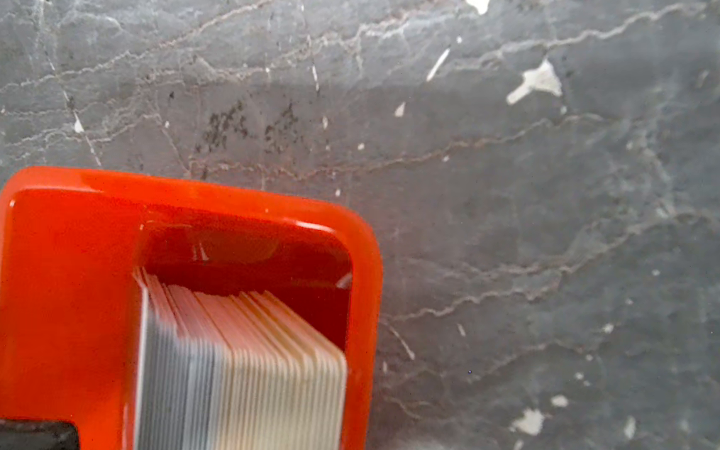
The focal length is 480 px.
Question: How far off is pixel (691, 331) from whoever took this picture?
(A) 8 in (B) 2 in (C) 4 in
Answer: C

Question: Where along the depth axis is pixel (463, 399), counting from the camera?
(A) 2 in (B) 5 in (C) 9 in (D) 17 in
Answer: B

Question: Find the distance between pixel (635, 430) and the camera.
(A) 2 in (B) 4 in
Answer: B

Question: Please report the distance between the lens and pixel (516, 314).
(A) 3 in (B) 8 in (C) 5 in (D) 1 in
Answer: C

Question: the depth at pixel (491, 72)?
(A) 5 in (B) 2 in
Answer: A

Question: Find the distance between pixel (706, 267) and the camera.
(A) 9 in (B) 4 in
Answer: B

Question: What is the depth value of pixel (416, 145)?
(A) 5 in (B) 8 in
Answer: A

